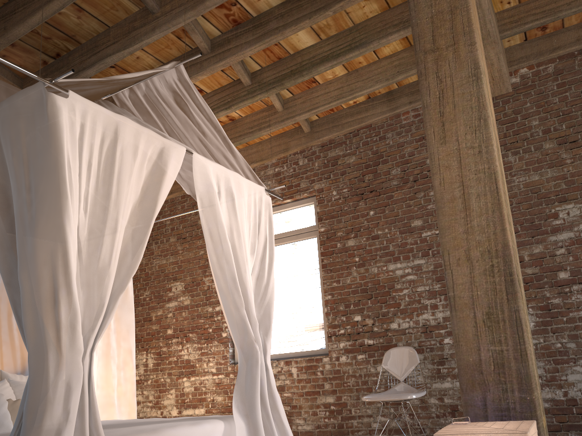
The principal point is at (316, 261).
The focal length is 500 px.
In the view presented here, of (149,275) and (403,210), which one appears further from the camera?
(149,275)

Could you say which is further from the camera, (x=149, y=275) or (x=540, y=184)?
(x=149, y=275)

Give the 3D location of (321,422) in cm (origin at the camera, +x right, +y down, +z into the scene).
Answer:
(7, 167, 519)

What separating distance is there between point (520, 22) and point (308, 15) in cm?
183

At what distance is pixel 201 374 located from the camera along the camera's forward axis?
19.7 ft

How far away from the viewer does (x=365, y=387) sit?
5.02 metres

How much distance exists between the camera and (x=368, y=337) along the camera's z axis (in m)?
5.09

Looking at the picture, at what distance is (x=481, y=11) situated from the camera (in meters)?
3.54

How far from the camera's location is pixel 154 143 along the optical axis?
9.04ft

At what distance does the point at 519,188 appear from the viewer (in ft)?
15.1

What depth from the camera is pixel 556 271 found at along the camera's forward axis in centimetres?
437

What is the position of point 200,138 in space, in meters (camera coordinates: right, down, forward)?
(-0.81, -0.86, 3.51)

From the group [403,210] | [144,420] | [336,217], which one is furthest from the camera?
[336,217]

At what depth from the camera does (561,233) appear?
14.4 ft

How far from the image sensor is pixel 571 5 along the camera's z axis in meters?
4.03

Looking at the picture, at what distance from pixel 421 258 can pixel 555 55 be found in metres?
2.22

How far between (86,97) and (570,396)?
14.0ft

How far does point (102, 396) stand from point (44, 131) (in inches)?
108

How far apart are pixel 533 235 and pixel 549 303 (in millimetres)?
618

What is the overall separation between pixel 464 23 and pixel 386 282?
3063 millimetres

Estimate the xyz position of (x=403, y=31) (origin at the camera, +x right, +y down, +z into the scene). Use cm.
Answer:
(70, -186, 404)

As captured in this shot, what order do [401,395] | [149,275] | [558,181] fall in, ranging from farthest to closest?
[149,275], [558,181], [401,395]

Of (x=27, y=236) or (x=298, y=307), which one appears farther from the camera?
(x=298, y=307)
